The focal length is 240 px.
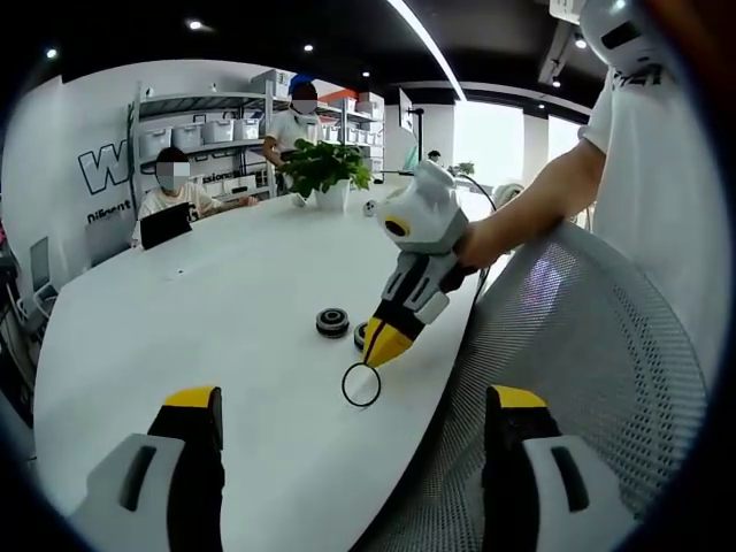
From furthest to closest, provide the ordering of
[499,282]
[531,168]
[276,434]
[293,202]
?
[531,168]
[293,202]
[499,282]
[276,434]

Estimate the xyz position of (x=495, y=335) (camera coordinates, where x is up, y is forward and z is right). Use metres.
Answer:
(-0.070, 0.267, 0.166)

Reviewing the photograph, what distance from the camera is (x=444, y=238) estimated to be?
0.20m

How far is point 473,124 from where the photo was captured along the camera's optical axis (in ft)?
14.07

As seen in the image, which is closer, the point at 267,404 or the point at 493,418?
the point at 493,418

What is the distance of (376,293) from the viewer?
39.6 centimetres

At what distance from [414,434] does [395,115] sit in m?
6.17

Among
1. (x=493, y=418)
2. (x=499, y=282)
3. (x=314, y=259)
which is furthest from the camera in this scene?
(x=314, y=259)

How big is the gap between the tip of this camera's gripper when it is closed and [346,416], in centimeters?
11.2

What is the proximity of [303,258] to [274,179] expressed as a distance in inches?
93.45

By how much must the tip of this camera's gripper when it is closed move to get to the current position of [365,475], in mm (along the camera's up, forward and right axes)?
(-99, 33, -1)

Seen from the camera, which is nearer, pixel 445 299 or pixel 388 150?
pixel 445 299

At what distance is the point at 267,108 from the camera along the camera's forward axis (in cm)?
202.5

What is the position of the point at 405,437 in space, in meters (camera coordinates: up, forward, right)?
(-0.140, 0.180, 0.038)

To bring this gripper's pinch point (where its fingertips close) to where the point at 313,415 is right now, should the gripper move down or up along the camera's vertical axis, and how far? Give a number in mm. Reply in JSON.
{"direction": "down", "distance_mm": 70}

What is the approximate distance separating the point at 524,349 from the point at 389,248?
16.11 inches

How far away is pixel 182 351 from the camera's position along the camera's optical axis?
10.04 inches

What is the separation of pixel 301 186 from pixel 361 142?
375.9cm

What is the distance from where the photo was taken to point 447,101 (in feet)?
14.09

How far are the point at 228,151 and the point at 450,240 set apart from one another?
315.3 cm

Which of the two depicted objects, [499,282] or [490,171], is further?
[490,171]

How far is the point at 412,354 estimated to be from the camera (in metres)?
0.27

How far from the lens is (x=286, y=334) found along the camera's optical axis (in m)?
0.30

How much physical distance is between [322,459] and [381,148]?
522.4 centimetres

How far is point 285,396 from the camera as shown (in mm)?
218

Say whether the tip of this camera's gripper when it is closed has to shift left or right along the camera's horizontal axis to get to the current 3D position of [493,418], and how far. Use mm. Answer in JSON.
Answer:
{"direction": "right", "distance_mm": 53}

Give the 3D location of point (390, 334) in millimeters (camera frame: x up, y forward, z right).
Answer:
(-49, 216, 25)
